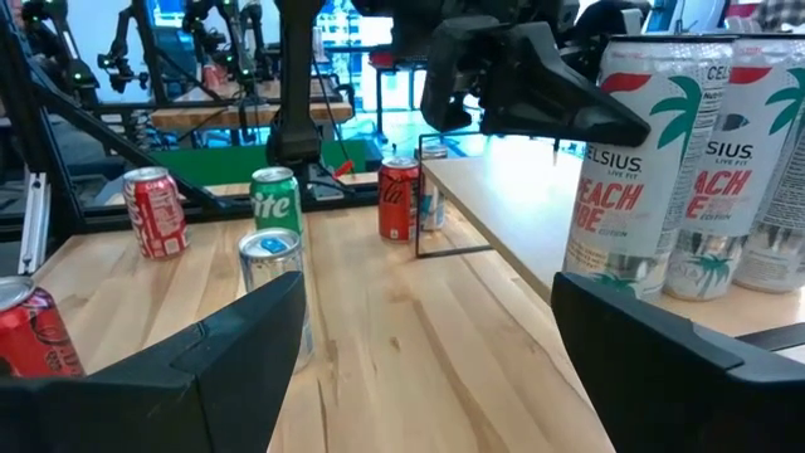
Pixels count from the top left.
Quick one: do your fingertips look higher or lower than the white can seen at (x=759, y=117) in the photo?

lower

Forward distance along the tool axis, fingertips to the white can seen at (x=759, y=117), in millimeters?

121

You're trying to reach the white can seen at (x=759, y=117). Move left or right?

right

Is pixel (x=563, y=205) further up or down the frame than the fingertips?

up

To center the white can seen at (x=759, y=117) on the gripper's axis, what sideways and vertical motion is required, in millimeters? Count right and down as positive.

(175, -34)

